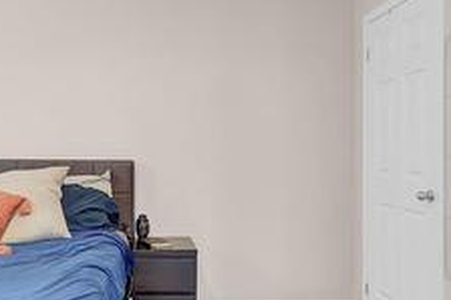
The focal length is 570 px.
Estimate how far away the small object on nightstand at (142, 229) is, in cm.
380.1
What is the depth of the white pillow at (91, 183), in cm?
390.9
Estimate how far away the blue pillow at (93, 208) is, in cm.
358.4
